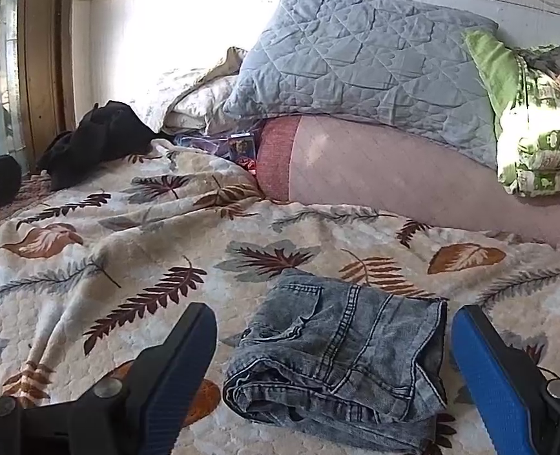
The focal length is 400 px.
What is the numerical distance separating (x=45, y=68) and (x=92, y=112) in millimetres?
468

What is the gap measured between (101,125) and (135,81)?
42.2 cm

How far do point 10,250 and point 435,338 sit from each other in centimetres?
66.6

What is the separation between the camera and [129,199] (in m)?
0.775

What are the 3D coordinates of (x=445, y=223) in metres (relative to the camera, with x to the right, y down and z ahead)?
(0.335, -0.006, 0.755)

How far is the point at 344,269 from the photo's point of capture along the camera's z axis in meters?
0.609

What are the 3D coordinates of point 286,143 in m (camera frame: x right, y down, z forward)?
(0.013, -0.182, 0.849)

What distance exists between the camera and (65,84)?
122.6 centimetres

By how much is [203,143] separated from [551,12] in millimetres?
951

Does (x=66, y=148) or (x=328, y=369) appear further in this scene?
(x=66, y=148)

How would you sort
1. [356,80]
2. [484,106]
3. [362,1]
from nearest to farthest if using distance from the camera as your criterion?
[484,106], [356,80], [362,1]

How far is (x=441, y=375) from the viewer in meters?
0.413

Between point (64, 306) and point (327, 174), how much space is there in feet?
1.851

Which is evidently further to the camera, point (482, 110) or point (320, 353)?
point (482, 110)

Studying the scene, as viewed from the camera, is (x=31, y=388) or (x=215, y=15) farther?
(x=215, y=15)

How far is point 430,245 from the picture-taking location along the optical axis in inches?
26.82

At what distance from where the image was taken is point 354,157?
796 millimetres

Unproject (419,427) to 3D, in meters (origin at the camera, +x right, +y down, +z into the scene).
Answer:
(0.126, 0.192, 0.325)

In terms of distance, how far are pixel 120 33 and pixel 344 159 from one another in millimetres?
962

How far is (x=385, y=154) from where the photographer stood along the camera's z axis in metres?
0.775

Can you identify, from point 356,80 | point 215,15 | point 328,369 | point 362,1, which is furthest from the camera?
point 215,15

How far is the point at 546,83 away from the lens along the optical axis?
60.6 cm

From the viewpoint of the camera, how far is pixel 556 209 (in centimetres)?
66.4
